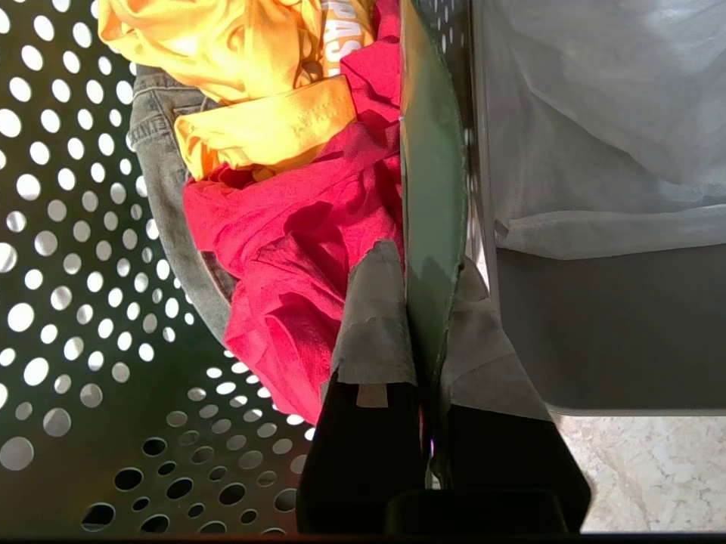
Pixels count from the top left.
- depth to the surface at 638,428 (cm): 46.1
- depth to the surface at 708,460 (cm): 46.4
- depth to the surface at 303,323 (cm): 25.4
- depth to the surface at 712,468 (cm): 46.6
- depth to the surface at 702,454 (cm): 46.2
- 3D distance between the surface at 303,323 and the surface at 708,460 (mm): 451
